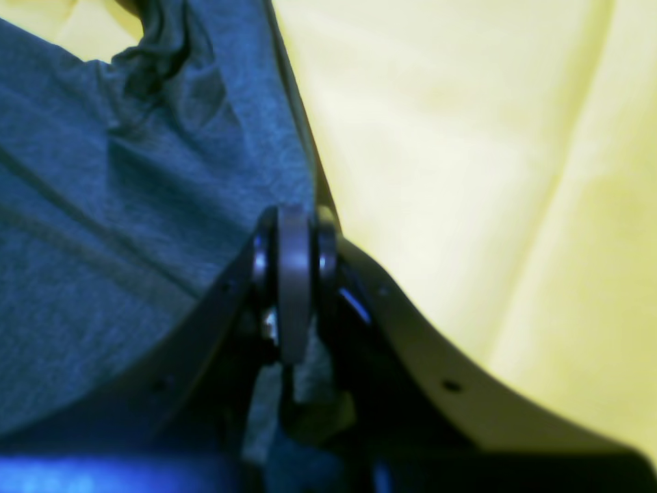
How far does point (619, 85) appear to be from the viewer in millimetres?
191

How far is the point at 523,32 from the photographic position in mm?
194

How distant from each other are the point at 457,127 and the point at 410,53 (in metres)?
0.044

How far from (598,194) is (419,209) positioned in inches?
3.24

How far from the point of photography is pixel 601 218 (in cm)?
17.7

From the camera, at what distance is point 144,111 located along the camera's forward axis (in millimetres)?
153

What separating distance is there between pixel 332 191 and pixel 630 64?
0.533ft

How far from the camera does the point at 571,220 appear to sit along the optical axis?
0.575ft

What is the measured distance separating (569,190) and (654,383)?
0.287ft

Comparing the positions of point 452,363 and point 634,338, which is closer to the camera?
point 452,363

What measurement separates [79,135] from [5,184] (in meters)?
0.037

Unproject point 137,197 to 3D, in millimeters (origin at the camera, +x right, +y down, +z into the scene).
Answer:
(-76, -20, 145)

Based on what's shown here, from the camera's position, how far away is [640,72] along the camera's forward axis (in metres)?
0.194

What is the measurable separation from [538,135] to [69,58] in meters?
0.219

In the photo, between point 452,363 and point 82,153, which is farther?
point 82,153

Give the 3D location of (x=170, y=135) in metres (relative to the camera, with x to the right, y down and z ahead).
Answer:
(-0.066, -0.046, 0.151)

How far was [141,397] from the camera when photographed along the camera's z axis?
52 mm

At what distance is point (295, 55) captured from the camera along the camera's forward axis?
7.23 inches

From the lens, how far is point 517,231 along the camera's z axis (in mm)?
172

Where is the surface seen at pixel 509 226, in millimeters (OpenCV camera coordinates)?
(80, -9, 172)
